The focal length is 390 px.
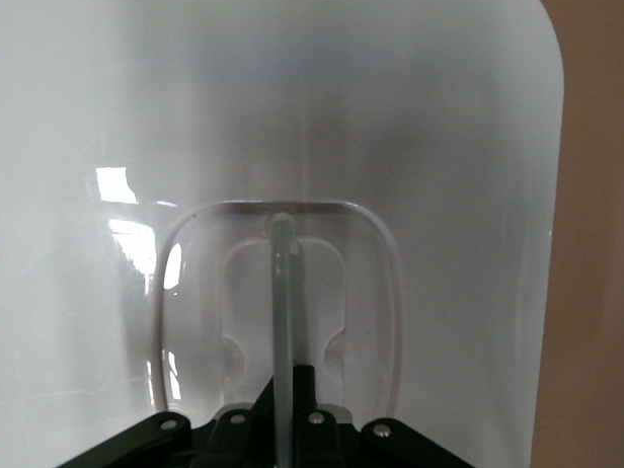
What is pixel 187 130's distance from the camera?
143 millimetres

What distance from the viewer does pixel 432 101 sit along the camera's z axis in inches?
6.30

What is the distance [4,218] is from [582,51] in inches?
9.36

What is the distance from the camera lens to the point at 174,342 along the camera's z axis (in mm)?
148

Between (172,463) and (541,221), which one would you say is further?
(541,221)

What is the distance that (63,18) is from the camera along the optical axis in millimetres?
132

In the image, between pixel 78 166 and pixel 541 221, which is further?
pixel 541 221

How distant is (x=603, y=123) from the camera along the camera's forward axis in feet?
0.579

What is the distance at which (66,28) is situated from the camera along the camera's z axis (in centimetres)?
13.2

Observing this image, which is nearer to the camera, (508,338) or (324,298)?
(324,298)

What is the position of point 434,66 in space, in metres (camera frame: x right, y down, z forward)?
(0.049, -0.068, 0.159)

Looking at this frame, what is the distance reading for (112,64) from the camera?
136 millimetres

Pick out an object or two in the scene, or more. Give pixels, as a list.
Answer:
- clear handle (284, 288)

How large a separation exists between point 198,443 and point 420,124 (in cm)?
13.9

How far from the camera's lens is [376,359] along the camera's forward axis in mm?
160

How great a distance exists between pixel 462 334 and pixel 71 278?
157mm

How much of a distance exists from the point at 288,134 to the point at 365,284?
6.5 cm

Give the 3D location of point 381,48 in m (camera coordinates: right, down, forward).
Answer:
(0.027, -0.073, 0.154)
